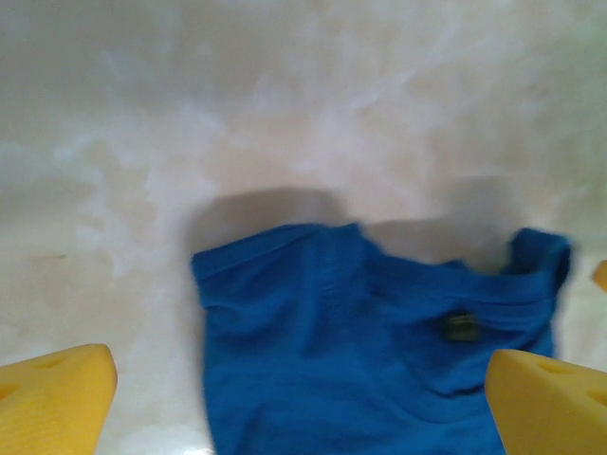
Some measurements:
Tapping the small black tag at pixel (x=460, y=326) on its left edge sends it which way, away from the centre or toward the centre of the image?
away from the centre
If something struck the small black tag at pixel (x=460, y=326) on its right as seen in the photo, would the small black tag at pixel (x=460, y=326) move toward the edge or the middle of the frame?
the middle
